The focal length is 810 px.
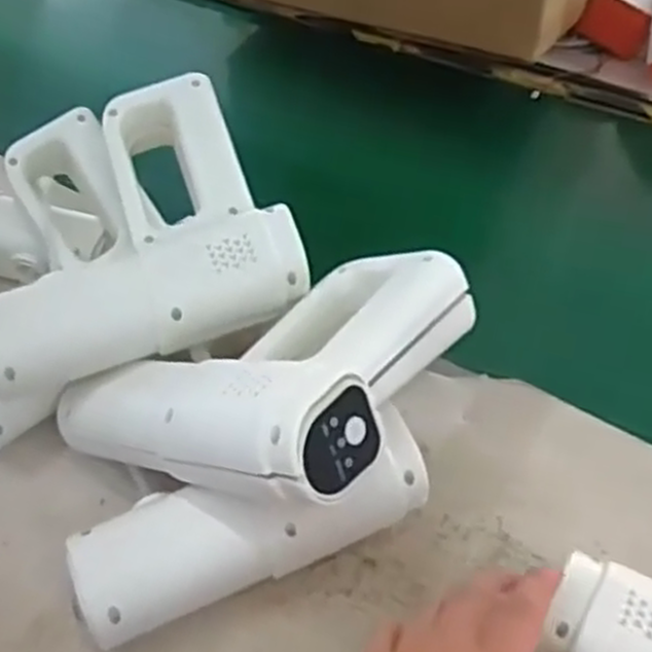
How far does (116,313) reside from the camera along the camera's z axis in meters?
0.497

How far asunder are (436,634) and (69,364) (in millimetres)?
261

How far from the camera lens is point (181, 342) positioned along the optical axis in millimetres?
512

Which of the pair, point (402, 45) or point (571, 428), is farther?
point (402, 45)

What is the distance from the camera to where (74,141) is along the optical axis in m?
0.597

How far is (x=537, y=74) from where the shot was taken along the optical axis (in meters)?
0.890

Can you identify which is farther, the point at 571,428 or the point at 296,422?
the point at 571,428

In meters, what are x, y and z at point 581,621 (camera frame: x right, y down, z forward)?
(0.127, 0.149, 0.440)

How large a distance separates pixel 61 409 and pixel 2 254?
0.659 feet

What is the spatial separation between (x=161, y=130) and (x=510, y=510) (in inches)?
13.94

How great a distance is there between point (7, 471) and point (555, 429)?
0.367 meters

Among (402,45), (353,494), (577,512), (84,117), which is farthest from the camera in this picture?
(402,45)

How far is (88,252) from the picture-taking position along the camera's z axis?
61.5 cm

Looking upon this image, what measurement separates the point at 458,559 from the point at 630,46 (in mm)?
633

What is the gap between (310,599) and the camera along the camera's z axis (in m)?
0.489

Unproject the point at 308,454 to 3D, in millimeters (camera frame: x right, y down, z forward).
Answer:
(-9, 60, 388)

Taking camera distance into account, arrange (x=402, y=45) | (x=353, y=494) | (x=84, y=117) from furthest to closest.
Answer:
(x=402, y=45)
(x=84, y=117)
(x=353, y=494)

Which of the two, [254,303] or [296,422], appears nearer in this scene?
[296,422]

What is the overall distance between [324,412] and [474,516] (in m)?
0.180

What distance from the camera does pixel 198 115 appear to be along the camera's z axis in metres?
0.559

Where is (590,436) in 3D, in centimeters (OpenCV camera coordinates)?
(17.0, 7.1, 56.3)

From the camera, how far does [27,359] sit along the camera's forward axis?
0.479 meters

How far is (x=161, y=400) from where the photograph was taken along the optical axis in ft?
1.466
